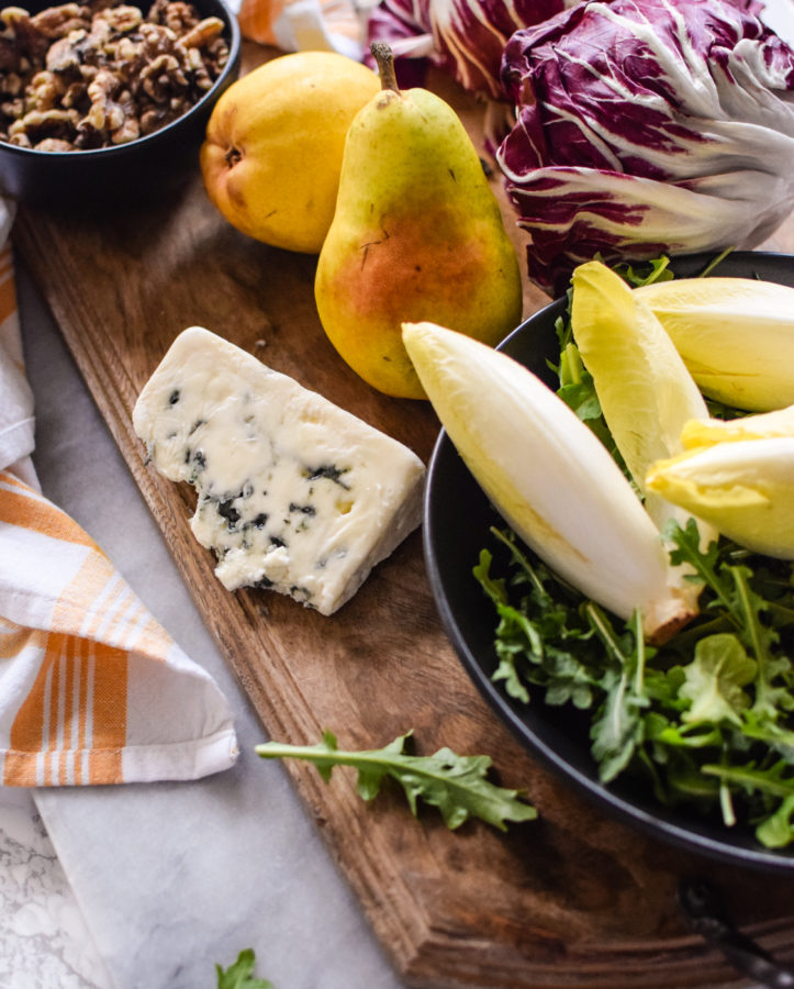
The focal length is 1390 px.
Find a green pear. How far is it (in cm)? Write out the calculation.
Position in the image: (413, 239)
Endpoints: (390, 51), (410, 397)
Size in pixels = sqrt((410 - 390)^2 + (397 - 51)^2) = 347 px
Actual size: about 10.8 cm
Depth = focal length * actual size / size in pixels = 1390 * 10.8 / 347 = 43.3 cm
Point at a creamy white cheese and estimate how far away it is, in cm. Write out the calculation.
Position in the image: (276, 471)
Endpoints: (155, 370), (381, 559)
Size in pixels = sqrt((381 - 155)^2 + (559 - 370)^2) = 295 px
Actual size: about 9.4 cm
Depth = focal length * actual size / size in pixels = 1390 * 9.4 / 295 = 44.3 cm
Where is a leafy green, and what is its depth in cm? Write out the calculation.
Position in the image: (416, 778)
Endpoints: (258, 745), (535, 811)
Size in pixels = sqrt((535 - 258)^2 + (811 - 745)^2) = 285 px
Actual size: about 8.2 cm
Depth = focal length * actual size / size in pixels = 1390 * 8.2 / 285 = 40.0 cm
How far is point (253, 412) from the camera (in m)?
0.451
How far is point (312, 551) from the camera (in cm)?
43.4
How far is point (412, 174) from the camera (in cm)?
42.6
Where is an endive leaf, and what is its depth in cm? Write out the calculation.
Position in the image: (550, 477)
Endpoints: (416, 323), (678, 626)
Size in pixels = sqrt((678 - 416)^2 + (626 - 323)^2) = 401 px
Actual size: about 11.0 cm
Depth = focal length * actual size / size in pixels = 1390 * 11.0 / 401 = 38.1 cm
